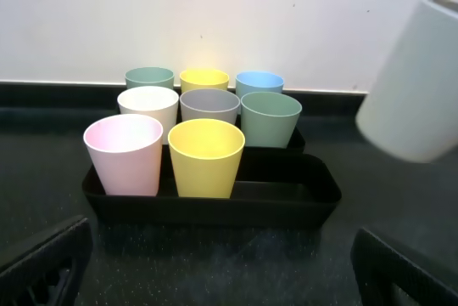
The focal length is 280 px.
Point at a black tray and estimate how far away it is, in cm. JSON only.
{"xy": [267, 187], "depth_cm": 34.6}
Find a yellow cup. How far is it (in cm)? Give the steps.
Location: (207, 140)
Opposite edges: (206, 119), (206, 196)
Size in pixels = 196 - 119 = 77 px
Real size: about 8.3 cm
Depth = focal length * real size / size in pixels = 280 * 8.3 / 77 = 30.2 cm
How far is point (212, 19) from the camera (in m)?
0.426
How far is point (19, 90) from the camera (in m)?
0.466
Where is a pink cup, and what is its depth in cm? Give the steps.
Location: (122, 137)
Opposite edges: (121, 195), (123, 115)
Size in pixels = sqrt((123 - 121)^2 + (195 - 115)^2) = 80 px
Real size: about 8.6 cm
Depth = focal length * real size / size in pixels = 280 * 8.6 / 80 = 30.1 cm
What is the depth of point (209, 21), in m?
0.428
